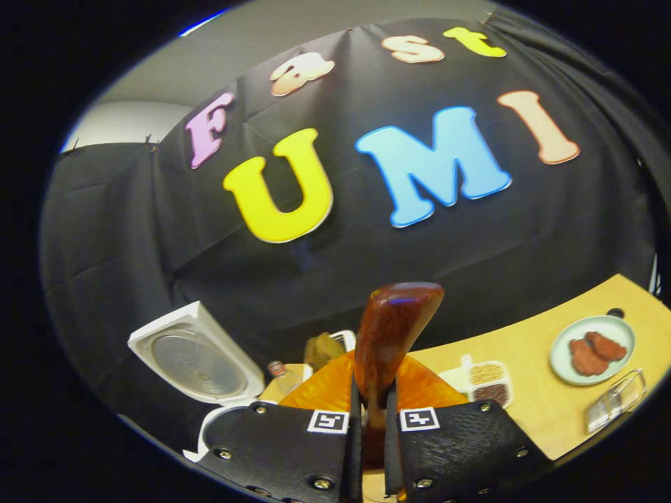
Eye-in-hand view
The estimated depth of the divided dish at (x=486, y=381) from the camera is 28cm.
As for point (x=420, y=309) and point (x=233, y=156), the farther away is point (x=233, y=156).
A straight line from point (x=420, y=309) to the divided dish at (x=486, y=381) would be 41cm long.
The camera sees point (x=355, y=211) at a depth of 56cm.
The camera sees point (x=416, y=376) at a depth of 9cm.
